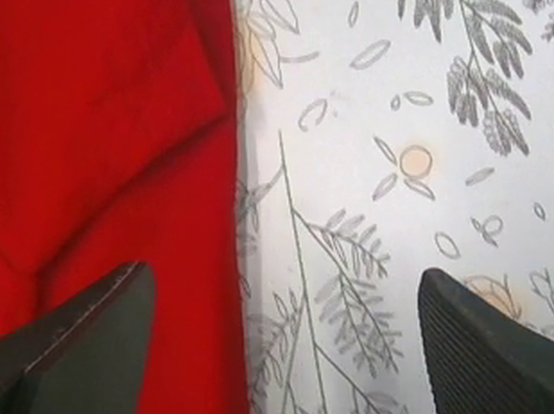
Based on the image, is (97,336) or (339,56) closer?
(97,336)

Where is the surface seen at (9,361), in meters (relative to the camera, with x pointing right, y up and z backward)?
(-0.035, -0.020, -0.093)

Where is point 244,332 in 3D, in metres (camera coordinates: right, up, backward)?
(-0.010, -0.037, -0.211)

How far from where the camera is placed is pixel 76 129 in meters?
0.200

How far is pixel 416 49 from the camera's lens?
0.677ft

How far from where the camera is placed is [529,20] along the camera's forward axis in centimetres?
20.0

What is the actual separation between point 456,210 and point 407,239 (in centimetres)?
1.6

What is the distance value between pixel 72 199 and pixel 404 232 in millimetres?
95

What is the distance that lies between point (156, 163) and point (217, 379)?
6.4 centimetres

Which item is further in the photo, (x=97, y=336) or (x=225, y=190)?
(x=225, y=190)

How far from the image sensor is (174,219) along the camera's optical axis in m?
0.203

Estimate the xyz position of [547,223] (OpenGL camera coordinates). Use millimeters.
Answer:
(76, -4, -196)

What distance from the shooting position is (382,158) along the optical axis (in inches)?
8.13

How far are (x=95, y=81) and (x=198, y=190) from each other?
0.140 feet

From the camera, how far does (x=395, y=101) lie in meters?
0.207

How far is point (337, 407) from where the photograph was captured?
0.669ft

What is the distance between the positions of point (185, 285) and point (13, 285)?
0.050m

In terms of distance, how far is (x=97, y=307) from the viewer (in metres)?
0.115

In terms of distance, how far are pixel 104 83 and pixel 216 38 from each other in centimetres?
3.6

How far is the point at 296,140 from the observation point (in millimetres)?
212

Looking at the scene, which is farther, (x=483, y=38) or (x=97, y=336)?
(x=483, y=38)
